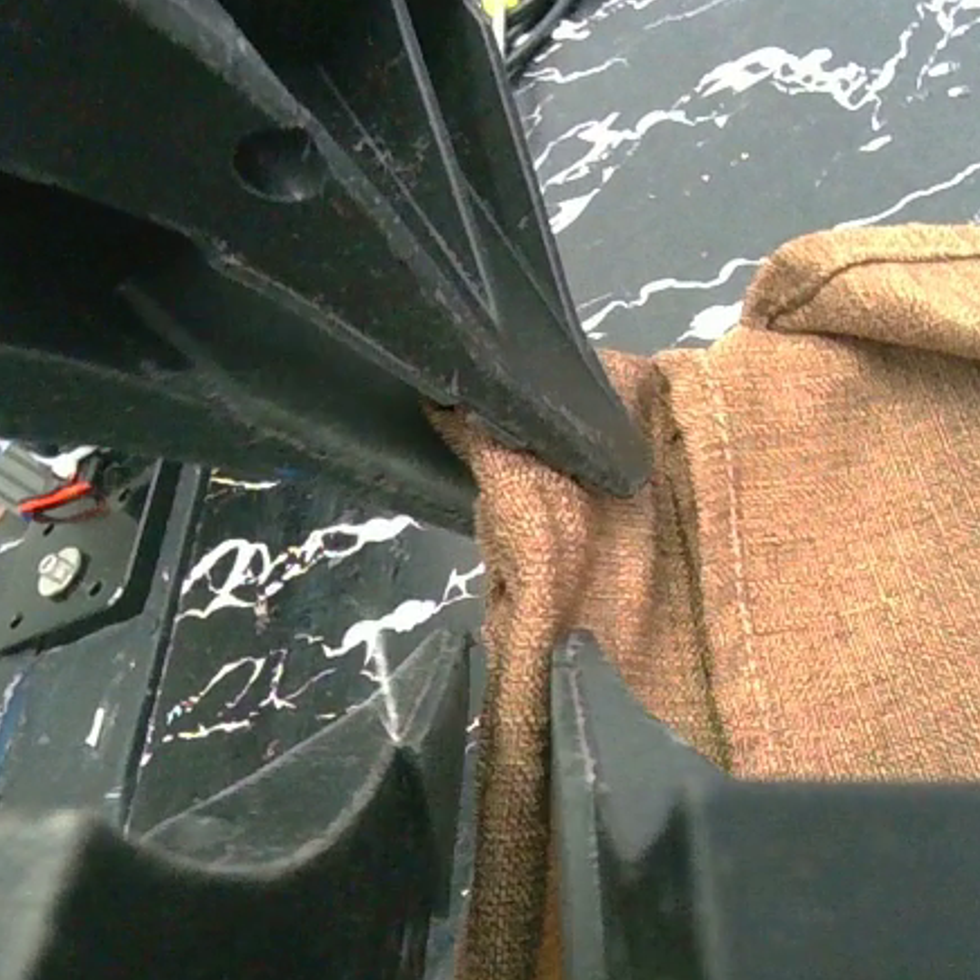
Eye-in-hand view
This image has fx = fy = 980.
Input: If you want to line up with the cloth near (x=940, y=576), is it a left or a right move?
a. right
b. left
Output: a
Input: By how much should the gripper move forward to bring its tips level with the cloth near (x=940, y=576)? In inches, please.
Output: 0.7 inches
